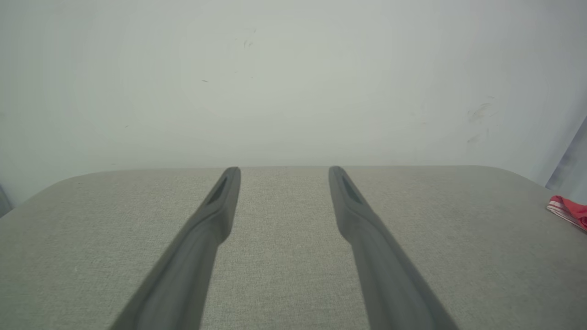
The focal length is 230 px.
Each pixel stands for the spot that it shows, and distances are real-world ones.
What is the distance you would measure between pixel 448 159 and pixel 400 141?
21.4 cm

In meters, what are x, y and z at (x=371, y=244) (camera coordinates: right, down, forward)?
(0.023, 0.026, 0.066)

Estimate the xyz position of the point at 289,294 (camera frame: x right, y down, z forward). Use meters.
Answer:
(-0.005, 0.140, 0.225)

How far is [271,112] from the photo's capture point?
2.009 ft

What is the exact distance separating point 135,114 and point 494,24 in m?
1.007

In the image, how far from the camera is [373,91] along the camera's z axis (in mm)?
634

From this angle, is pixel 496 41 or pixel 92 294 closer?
pixel 92 294

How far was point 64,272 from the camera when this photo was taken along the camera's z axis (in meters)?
0.227

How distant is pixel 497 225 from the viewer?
342 millimetres

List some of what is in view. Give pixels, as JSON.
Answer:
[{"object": "garment", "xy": [568, 211]}]

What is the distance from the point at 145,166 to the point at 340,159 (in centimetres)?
56.8

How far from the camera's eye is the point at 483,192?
17.27 inches

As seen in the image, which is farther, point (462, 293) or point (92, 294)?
point (462, 293)

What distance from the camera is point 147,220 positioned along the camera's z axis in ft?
1.005

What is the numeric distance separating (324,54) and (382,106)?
23.0 cm

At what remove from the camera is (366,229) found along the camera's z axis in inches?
2.76

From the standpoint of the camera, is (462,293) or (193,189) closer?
(462,293)

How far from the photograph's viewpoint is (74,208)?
32.7 centimetres
